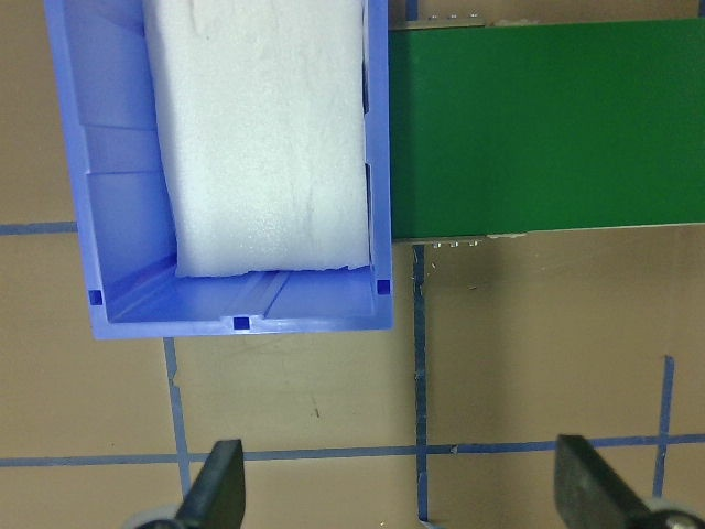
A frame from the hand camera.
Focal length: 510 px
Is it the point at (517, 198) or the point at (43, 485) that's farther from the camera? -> the point at (43, 485)
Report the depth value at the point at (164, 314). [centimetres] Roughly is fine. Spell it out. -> thirty-six centimetres
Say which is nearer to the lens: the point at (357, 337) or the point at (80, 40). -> the point at (80, 40)
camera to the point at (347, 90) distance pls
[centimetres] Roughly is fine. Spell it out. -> forty-one centimetres
